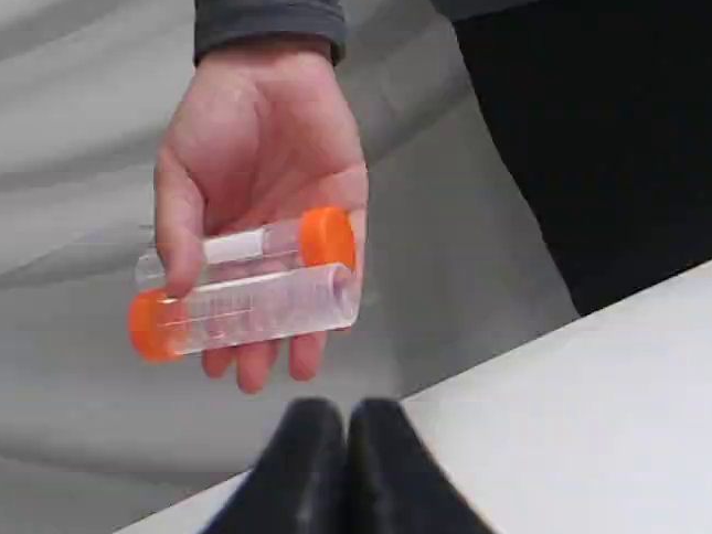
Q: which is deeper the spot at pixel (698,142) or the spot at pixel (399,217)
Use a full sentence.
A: Comparing how far the spot at pixel (698,142) and the spot at pixel (399,217) are from the camera, the farther is the spot at pixel (399,217).
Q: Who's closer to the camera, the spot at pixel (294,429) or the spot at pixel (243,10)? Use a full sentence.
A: From the camera's viewpoint, the closer of the spot at pixel (294,429) and the spot at pixel (243,10) is the spot at pixel (294,429).
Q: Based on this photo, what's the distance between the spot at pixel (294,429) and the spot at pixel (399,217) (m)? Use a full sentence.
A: The spot at pixel (294,429) and the spot at pixel (399,217) sit about 0.988 m from each other.
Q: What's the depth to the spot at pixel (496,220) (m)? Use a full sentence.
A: The camera is separated from the spot at pixel (496,220) by 1.092 m.
